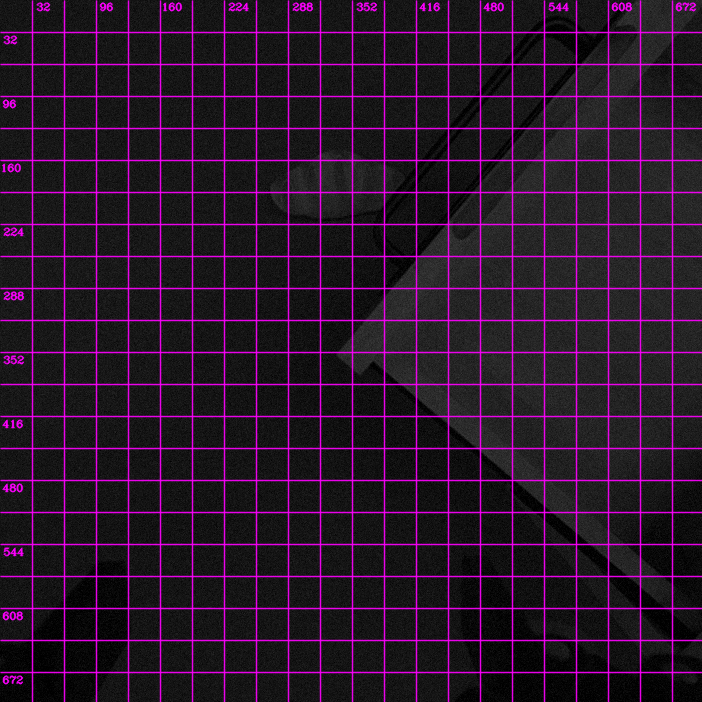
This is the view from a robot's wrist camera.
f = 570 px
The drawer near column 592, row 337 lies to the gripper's right.
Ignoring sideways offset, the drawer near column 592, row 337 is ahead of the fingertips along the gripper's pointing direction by 0.221 meters.
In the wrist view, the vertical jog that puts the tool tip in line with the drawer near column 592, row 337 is 0.031 meters up.
